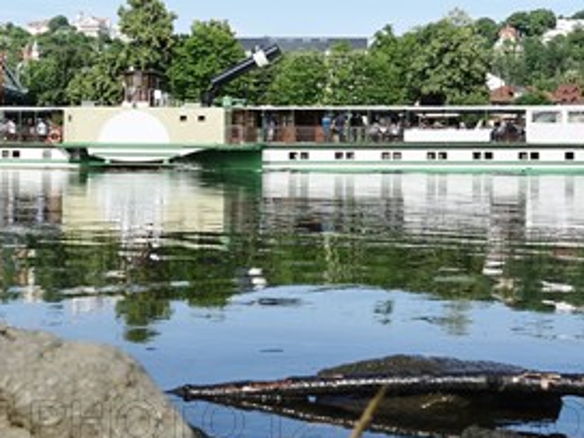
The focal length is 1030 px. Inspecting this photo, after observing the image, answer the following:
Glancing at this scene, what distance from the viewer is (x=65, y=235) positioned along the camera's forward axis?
23094 millimetres

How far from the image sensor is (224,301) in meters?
14.3

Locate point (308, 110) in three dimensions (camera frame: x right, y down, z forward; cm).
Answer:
(98, -667, 6286)

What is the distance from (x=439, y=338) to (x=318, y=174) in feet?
149

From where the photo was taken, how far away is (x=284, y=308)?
1399 centimetres

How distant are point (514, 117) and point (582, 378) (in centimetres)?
6530

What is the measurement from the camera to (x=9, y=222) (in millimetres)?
26042

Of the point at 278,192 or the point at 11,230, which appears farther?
the point at 278,192

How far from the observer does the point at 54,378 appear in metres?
4.67

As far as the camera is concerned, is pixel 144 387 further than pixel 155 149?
No

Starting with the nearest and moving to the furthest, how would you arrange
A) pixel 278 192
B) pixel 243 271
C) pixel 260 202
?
1. pixel 243 271
2. pixel 260 202
3. pixel 278 192

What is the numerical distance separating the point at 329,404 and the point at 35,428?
15.1 feet

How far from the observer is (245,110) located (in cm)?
6099

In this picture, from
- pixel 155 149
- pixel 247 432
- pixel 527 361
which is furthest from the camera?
pixel 155 149

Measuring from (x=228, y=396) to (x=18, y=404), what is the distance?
4.31m

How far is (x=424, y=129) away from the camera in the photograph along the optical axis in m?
60.9

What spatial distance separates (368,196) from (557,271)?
20.9 m

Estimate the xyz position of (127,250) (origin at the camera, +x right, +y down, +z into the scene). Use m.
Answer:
(-3.23, 0.61, 20.15)

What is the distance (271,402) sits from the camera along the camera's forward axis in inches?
346

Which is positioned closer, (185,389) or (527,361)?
(185,389)

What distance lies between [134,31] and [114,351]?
74.9m

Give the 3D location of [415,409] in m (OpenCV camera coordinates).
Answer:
(1.03, 1.58, 8.80)

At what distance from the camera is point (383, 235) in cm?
2418
